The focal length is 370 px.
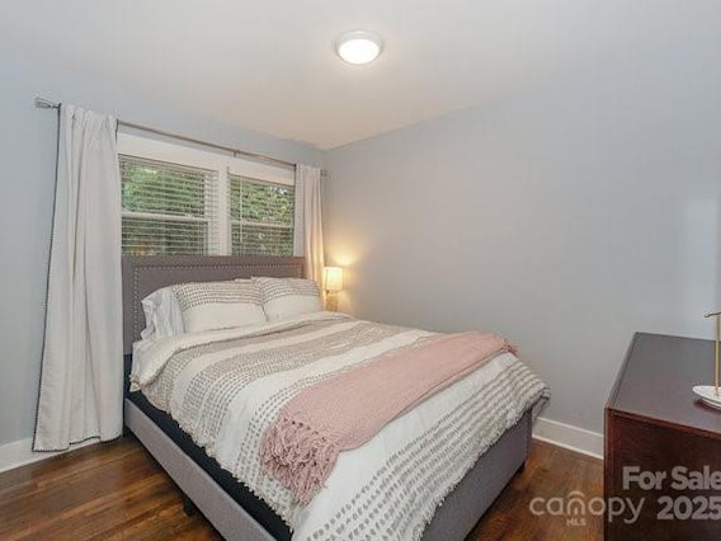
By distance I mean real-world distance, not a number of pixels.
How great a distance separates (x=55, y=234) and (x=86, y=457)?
1.35 metres

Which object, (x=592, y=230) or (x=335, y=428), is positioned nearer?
(x=335, y=428)

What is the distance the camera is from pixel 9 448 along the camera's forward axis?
2.06 metres

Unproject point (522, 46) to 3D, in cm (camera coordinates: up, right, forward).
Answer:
(121, 87, 203)

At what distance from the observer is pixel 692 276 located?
2.03 metres

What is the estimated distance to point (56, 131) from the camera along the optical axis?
2191 millimetres

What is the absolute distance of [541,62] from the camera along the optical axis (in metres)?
2.22

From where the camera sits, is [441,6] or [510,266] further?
[510,266]

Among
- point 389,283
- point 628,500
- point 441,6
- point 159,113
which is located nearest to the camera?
point 628,500

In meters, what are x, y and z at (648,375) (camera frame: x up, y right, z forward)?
(-0.38, 1.05, 1.40)

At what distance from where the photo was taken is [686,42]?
2.03m

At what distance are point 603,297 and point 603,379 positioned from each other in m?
0.50

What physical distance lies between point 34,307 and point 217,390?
1.50 metres

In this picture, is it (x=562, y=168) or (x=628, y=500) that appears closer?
(x=628, y=500)

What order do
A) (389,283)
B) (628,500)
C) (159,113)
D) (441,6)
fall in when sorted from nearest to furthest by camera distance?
1. (628,500)
2. (441,6)
3. (159,113)
4. (389,283)

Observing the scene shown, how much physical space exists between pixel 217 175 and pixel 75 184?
1046 millimetres

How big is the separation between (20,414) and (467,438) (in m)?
2.51

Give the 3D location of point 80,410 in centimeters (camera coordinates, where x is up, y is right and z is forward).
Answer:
(-87, -173, 223)

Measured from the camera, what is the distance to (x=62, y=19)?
1.76 metres

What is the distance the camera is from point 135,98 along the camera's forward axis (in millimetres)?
2524

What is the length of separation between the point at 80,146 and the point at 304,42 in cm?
150

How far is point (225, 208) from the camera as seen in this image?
309cm

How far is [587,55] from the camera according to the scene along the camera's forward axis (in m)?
2.14
